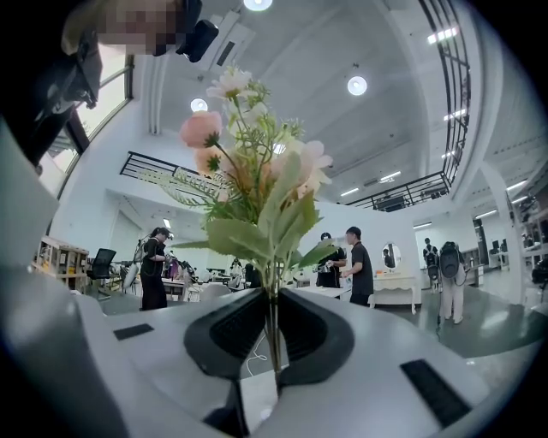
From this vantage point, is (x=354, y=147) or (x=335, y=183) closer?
(x=354, y=147)

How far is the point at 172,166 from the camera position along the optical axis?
117.85 inches

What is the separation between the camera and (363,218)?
2.949 metres

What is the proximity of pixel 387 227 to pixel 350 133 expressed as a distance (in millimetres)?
3668

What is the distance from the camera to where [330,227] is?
11.795ft

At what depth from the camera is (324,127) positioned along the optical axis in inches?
151.66

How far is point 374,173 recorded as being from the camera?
5.212 m

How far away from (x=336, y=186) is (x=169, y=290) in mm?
8324

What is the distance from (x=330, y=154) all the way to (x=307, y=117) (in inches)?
76.65

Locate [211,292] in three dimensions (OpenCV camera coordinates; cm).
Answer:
(-76.3, 85.1, 134.9)

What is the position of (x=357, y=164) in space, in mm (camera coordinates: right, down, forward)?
(3769, -2627, 4999)

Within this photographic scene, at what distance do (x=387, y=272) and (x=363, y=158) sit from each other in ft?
15.947

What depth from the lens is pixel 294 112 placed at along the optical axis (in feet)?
11.331

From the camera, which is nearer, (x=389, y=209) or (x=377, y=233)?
(x=377, y=233)

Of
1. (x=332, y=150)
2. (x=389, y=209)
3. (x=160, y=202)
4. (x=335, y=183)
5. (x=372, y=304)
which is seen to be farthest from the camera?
(x=335, y=183)

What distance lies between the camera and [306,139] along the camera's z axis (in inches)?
174.47

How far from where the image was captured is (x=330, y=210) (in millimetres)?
3731

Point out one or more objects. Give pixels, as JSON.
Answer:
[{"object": "green stems", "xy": [272, 273]}]
